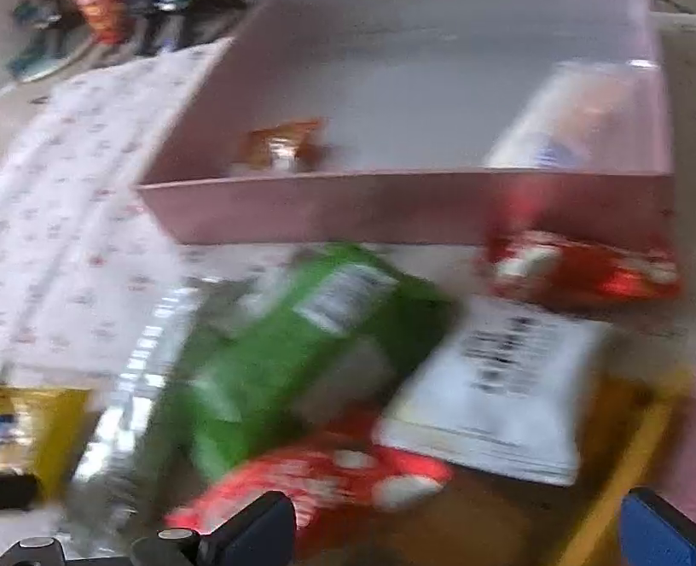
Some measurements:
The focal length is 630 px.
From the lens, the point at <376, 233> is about 29.2 centimetres away.
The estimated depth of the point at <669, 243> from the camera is 24.9 centimetres.
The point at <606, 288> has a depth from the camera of 22.3 centimetres.
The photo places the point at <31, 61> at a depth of 160.4 centimetres.
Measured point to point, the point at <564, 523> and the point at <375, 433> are 6.9 centimetres apart.
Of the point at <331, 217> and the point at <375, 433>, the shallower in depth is the point at <375, 433>.
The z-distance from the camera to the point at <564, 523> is 18.3 centimetres.
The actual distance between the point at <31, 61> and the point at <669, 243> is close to 183.5 centimetres.
